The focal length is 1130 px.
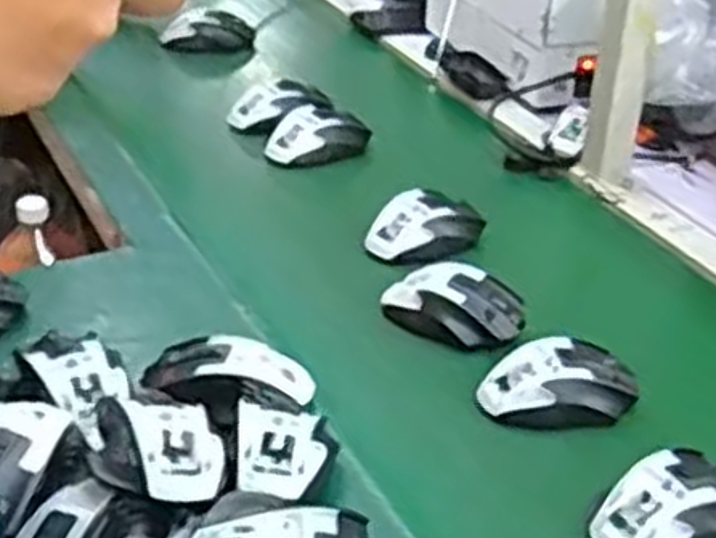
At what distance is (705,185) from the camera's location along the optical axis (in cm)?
117.8

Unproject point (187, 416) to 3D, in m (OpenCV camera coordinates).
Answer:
(-0.099, 0.087, 0.660)

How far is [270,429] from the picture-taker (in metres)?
0.693

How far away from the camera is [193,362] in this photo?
79.6cm

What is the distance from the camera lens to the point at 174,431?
64.7 cm

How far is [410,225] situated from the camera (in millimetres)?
1015

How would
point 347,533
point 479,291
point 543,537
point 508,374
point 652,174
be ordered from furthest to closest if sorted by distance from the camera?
point 652,174, point 479,291, point 508,374, point 543,537, point 347,533

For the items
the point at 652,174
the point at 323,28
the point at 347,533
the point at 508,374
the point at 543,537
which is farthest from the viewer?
the point at 323,28

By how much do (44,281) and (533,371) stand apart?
42.5 cm

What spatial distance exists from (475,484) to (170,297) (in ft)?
1.082

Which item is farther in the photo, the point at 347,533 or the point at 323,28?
the point at 323,28

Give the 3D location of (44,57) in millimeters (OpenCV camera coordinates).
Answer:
(-70, -47, 260)

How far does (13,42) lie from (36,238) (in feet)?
3.451

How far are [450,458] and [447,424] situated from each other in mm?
41

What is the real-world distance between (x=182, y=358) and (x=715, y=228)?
568 mm

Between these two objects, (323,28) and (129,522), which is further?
(323,28)

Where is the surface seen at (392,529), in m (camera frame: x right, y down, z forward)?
(0.021, 0.160, 0.685)

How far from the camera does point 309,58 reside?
164.6 cm

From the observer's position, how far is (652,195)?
1.152 metres

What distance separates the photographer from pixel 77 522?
2.013 ft

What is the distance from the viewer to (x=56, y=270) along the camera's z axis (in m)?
0.976

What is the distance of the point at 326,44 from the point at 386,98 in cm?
13.9

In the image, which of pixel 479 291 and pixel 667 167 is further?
pixel 667 167
